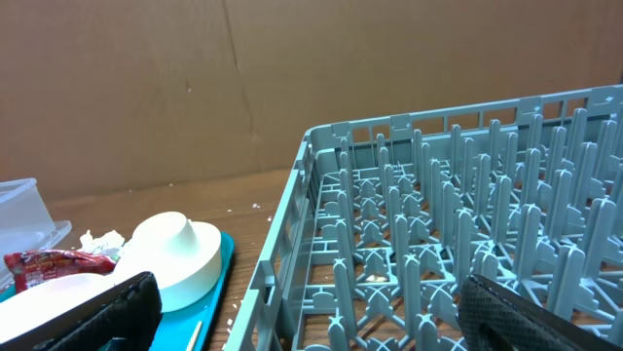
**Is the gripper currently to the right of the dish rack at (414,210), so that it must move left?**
nope

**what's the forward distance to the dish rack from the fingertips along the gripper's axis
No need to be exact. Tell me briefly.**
0.28 m along the approach axis.

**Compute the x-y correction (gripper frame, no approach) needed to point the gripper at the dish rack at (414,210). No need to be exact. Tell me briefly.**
Move the gripper 0.14 m right and 0.14 m down.

